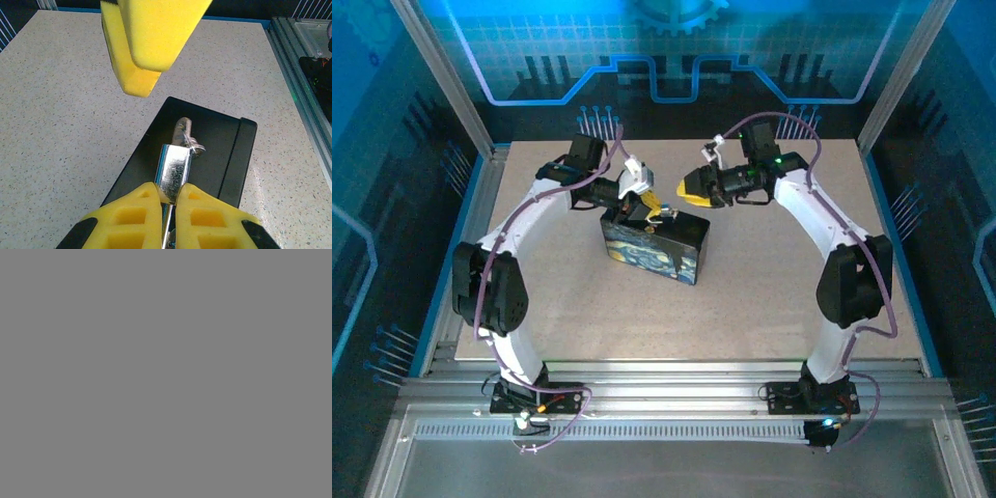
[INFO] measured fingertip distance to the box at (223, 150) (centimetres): 8.6
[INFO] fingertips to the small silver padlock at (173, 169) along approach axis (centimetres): 0.6
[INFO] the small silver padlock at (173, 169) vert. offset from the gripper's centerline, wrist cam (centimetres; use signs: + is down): -1.2
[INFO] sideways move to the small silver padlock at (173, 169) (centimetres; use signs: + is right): 0.2
